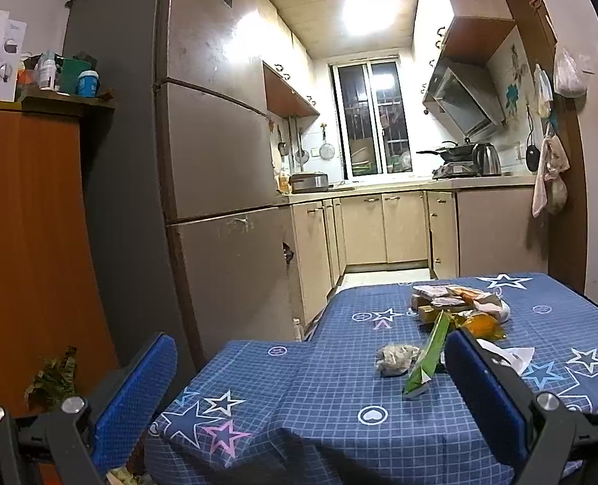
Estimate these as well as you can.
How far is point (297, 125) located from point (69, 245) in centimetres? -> 304.4
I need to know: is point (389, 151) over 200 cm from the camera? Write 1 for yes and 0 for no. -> 1
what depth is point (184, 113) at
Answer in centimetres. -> 71.8
